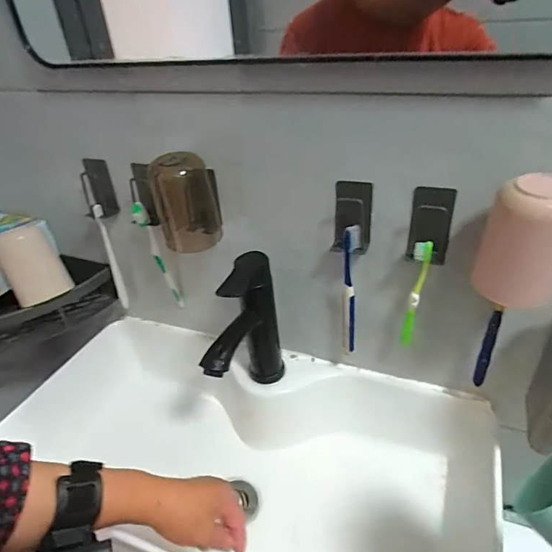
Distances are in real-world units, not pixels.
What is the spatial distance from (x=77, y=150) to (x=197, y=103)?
19.8cm

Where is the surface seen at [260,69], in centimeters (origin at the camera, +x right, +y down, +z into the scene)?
(-1.4, -19.9, 40.9)

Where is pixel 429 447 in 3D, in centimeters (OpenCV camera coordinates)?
(20.9, 23.4, 55.7)

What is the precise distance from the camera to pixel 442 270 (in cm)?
46.0

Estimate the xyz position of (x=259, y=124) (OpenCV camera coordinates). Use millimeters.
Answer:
(-19, -173, 485)

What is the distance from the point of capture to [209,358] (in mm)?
451

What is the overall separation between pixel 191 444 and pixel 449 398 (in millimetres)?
407

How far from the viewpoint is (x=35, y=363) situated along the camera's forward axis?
2.450ft

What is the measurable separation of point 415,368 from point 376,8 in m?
0.725

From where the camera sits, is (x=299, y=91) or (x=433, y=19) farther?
(x=433, y=19)

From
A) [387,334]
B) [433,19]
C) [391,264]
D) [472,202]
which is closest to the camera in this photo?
[472,202]

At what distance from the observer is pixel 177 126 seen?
0.503 meters

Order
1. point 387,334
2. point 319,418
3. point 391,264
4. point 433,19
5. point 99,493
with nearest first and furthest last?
point 99,493, point 391,264, point 387,334, point 319,418, point 433,19

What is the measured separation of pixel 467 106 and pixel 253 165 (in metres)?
0.254

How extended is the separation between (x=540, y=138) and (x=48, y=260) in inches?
24.28

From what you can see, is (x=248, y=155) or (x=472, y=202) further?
(x=248, y=155)

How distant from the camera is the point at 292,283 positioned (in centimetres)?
54.9

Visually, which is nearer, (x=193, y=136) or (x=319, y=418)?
(x=193, y=136)

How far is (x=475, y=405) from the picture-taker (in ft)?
1.729

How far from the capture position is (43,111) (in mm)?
540

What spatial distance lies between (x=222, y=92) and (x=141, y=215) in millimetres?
191

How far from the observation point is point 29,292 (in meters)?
0.616

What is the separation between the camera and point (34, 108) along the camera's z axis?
21.41 inches
